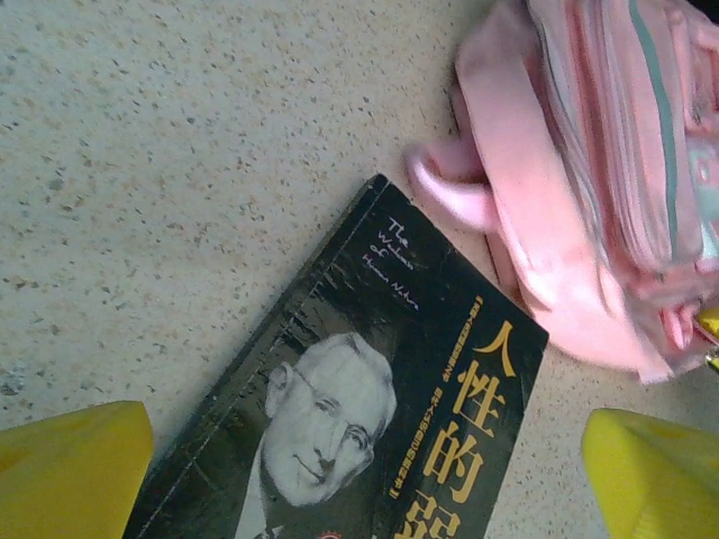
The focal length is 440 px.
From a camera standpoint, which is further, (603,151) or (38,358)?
(603,151)

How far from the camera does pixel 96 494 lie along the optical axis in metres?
0.077

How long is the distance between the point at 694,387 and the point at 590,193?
331 mm

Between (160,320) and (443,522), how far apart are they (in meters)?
0.158

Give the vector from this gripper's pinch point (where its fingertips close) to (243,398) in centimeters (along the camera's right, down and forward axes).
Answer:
(-4.7, 1.6, 7.8)

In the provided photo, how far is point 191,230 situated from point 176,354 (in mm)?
52

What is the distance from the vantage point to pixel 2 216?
0.150 meters

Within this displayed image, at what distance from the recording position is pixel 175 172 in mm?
188

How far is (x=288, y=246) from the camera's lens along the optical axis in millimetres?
212

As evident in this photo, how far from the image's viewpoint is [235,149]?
207mm

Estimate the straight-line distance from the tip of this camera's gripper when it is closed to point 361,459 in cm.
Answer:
11.0

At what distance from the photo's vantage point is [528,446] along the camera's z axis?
0.280 metres

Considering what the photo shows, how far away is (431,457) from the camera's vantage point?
0.689 feet

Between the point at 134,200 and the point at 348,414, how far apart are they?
12.8 cm

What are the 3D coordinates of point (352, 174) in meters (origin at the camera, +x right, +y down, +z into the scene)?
(-0.004, -0.053, 0.245)

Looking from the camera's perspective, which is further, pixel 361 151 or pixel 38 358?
pixel 361 151

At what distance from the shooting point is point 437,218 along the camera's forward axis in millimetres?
276

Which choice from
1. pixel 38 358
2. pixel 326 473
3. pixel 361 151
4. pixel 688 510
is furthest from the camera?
pixel 361 151

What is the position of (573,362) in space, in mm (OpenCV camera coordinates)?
(162, 71, 330)

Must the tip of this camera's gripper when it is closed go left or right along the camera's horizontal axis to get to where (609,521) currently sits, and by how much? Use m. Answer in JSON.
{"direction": "right", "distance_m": 0.048}

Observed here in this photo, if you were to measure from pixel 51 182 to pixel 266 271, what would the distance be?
0.293 ft

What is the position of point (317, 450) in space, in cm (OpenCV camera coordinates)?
(-1.8, 7.6, 18.1)

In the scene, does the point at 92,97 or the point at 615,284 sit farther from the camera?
the point at 615,284

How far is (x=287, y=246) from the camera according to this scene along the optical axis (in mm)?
211

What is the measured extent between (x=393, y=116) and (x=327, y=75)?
4.9 centimetres

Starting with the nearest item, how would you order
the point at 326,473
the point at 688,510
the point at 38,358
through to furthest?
the point at 688,510 < the point at 38,358 < the point at 326,473

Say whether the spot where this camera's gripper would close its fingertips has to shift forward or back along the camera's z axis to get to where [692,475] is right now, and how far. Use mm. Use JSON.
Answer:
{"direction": "back", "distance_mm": 29}
